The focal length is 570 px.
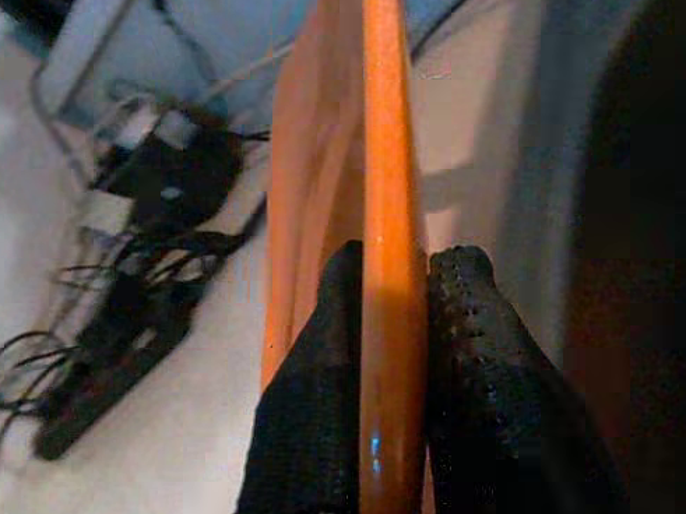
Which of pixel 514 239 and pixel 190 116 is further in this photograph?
pixel 190 116

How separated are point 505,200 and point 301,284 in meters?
0.13

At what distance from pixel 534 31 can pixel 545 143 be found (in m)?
0.10

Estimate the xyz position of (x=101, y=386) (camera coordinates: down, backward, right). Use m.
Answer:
(0.120, -0.538, -0.228)

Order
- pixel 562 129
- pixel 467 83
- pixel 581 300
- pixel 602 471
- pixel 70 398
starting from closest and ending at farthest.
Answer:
pixel 602 471
pixel 581 300
pixel 562 129
pixel 467 83
pixel 70 398

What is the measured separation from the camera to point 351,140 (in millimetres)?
161

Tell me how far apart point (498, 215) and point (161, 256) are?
1.436ft

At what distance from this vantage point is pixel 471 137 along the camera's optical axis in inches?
12.67

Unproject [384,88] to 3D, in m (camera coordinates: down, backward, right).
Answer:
(-0.025, -0.082, 0.006)

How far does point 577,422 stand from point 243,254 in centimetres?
46.1

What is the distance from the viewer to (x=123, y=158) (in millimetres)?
640

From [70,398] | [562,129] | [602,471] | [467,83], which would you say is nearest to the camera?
[602,471]

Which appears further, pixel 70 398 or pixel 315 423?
pixel 70 398

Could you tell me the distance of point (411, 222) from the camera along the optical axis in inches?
2.89

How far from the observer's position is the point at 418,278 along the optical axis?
0.07m

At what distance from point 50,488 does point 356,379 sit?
0.60 meters

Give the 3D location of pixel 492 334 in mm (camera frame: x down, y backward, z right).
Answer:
(9, -69, 18)

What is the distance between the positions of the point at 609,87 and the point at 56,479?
58.2 cm

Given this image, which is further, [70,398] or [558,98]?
[70,398]

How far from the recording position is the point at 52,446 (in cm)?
57.6

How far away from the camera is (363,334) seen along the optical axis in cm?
6.8

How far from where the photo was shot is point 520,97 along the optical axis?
0.30 m

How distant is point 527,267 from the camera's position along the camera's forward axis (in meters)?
0.23
